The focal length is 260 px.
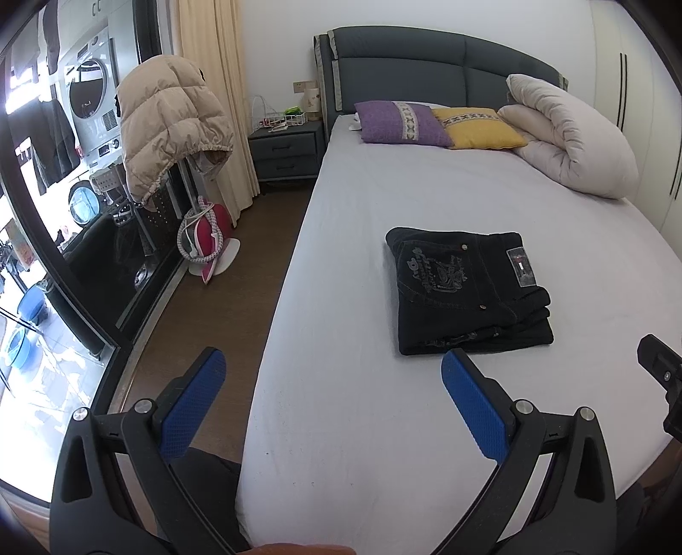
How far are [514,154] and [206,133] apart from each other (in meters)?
1.517

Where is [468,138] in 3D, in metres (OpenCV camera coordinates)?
(0.629, -0.662, 1.035)

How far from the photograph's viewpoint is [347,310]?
1.364ft

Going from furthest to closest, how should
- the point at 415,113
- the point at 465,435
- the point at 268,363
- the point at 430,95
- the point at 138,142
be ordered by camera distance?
the point at 430,95, the point at 415,113, the point at 138,142, the point at 268,363, the point at 465,435

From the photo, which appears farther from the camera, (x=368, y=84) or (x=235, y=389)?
(x=368, y=84)

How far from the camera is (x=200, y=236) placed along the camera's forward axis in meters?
1.223

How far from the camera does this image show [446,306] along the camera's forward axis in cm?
34.9

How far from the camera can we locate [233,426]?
807mm

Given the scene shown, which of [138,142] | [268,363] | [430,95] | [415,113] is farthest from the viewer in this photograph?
[430,95]

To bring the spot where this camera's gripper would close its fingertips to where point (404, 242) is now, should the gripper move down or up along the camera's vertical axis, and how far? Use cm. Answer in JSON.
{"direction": "up", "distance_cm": 9.4}

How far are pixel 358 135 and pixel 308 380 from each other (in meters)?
1.217

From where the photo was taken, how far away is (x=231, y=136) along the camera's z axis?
112.8 centimetres

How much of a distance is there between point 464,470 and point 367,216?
54.3 centimetres

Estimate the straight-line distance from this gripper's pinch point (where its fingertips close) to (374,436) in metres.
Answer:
0.212

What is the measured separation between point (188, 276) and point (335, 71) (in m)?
1.740

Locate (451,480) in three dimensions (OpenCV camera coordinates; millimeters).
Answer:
(131, 233, 215)

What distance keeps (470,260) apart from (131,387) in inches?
56.83

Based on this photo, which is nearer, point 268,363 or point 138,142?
point 268,363

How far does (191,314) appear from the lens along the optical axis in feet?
3.962

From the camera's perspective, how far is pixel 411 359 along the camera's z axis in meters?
0.344

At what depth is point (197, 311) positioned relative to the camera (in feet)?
3.990

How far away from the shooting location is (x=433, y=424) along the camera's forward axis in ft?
0.893

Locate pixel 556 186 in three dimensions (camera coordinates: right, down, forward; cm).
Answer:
(91.2, -37.5, 76.8)

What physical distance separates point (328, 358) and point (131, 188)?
1099 mm

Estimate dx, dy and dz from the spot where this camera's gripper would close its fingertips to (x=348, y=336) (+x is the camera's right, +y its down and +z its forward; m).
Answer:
(0.016, 0.051, 0.250)

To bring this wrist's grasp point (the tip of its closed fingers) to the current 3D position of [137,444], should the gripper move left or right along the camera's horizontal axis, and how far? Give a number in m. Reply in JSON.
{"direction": "left", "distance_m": 0.060}

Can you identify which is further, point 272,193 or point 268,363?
point 272,193
